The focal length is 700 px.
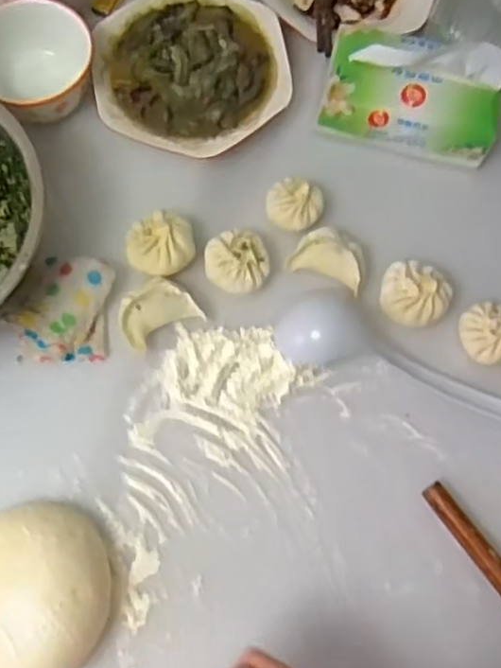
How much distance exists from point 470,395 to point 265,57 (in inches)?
16.24

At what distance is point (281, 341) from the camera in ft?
2.193

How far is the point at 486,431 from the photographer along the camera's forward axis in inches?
26.05

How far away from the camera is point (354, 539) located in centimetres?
61.8

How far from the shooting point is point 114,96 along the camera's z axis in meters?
0.730

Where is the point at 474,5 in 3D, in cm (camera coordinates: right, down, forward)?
(22.4, -33.0, 72.9)

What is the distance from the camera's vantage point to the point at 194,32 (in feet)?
2.465

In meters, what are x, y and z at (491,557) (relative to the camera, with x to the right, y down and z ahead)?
(0.208, 0.194, 0.606)

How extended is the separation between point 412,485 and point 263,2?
0.546m

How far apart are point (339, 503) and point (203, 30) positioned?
50.9 centimetres

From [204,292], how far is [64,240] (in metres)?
0.146

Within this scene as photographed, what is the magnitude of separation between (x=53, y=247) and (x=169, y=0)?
31.4 centimetres

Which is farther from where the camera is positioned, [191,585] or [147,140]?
[147,140]

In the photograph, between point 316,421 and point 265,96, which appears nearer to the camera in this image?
point 316,421

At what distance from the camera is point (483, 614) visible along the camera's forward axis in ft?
1.952

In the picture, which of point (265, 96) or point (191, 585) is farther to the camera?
point (265, 96)

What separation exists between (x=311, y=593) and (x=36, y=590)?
0.765 ft

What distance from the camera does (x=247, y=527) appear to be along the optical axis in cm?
61.8

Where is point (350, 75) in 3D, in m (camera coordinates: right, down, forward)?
(0.098, -0.254, 0.706)

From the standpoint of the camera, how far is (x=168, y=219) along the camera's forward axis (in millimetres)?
678

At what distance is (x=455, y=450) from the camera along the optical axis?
2.137 feet
